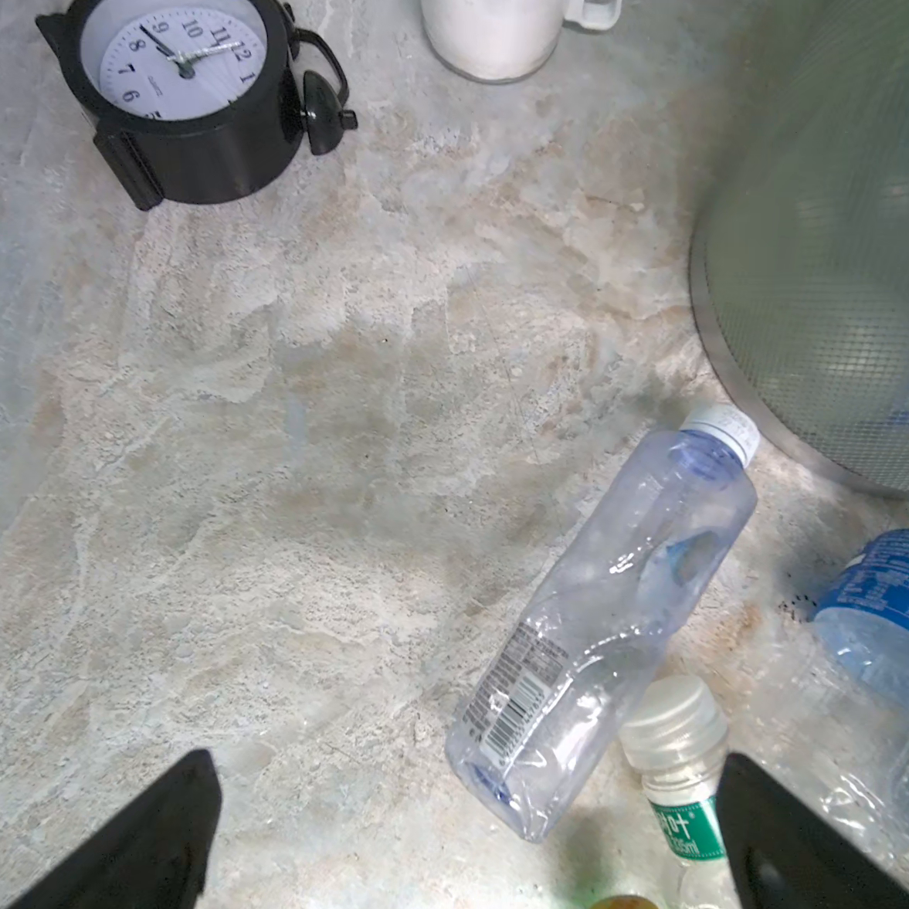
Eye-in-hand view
How far forward, along the gripper's axis, is the white jar at (675,731) from the tips of the jaws (inches)? Digits only.
3
How much should the claw move across and up or down to aim at the black alarm clock (inches)?
left by 5, then up by 5
is the gripper right of the white jar at (675,731)
(yes/no)
no
What would it take, sideways and vertically, for the arm to point at the green label at (690,825) (inches)?
right by 3, then down by 4
